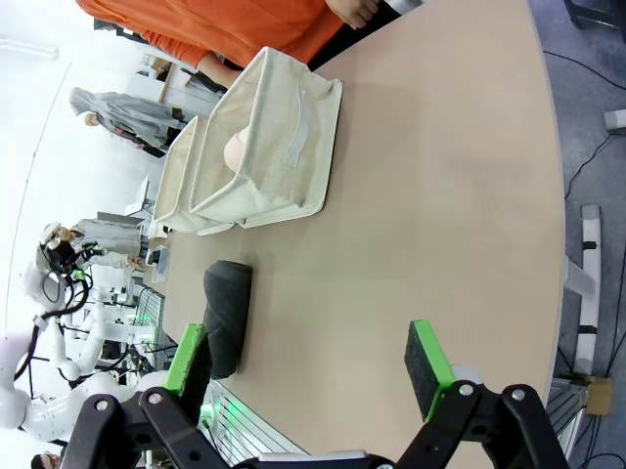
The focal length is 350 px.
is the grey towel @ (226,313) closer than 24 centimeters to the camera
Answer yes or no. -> No.
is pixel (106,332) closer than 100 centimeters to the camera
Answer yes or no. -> No.
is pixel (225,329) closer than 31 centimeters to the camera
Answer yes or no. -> No.
